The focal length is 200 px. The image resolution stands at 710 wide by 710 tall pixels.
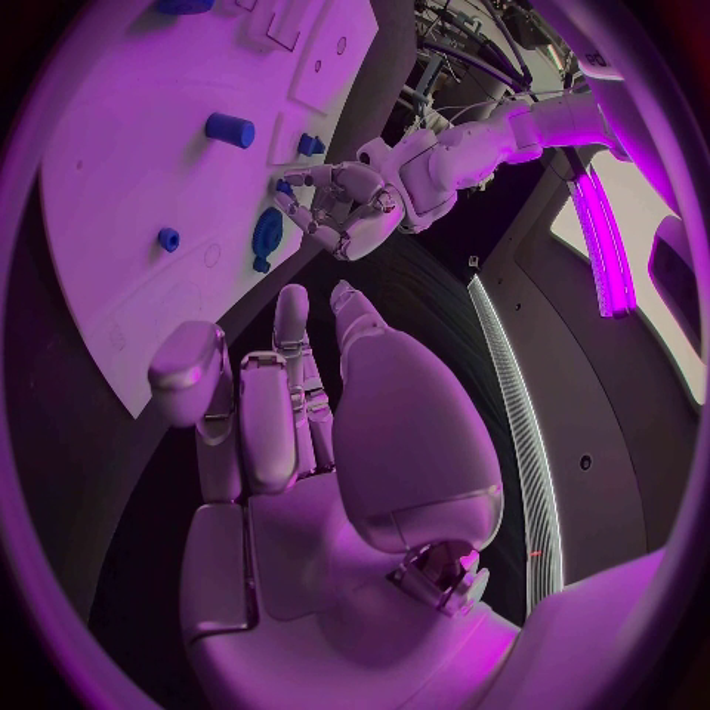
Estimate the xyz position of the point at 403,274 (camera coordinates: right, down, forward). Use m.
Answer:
(0.476, -0.576, 1.697)

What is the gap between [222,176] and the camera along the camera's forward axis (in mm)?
134

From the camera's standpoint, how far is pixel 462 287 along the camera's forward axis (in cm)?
272.8

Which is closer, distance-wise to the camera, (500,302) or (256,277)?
(256,277)

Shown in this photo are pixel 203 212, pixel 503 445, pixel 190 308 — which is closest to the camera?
pixel 203 212

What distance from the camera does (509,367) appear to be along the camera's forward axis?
1.714 m

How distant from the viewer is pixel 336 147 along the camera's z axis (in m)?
0.324

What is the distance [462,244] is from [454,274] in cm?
38.9

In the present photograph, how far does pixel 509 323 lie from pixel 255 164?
8.733ft

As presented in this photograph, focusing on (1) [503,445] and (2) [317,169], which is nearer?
(2) [317,169]

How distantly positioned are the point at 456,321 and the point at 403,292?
0.735 m

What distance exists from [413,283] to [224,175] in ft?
5.860

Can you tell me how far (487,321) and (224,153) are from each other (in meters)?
2.885

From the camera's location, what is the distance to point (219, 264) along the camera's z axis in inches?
7.73

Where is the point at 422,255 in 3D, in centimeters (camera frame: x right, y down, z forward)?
(94.9, -104.5, 239.5)

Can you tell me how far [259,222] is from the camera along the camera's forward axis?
23.0 cm

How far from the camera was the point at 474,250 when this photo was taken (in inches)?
98.68

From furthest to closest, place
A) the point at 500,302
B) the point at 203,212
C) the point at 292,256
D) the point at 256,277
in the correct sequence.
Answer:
the point at 500,302 > the point at 292,256 > the point at 256,277 > the point at 203,212

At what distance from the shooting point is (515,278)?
6.430 feet

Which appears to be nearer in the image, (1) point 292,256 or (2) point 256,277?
(2) point 256,277

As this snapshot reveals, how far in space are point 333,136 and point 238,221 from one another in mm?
249

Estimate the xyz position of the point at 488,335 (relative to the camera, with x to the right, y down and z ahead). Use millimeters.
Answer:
(1760, -199, 2164)

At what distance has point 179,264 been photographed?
0.448 ft
